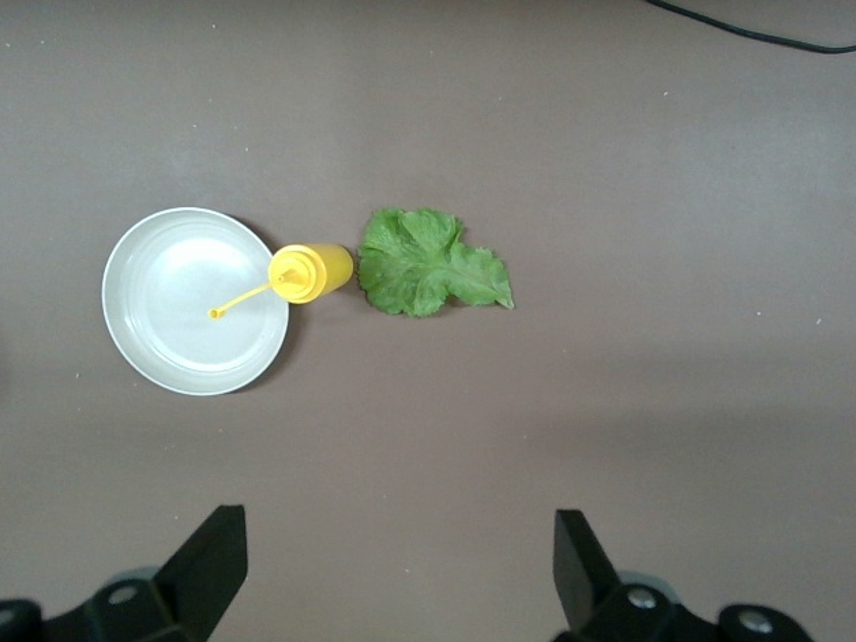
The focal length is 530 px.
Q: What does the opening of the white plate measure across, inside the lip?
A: approximately 18.4 cm
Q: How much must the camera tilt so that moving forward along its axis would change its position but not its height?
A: approximately 81°
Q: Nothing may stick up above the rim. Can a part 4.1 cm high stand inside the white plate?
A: no
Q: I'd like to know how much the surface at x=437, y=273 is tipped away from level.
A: approximately 22°
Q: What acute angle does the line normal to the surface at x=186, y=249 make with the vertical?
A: approximately 6°
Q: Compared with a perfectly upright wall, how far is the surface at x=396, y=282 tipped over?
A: approximately 86°
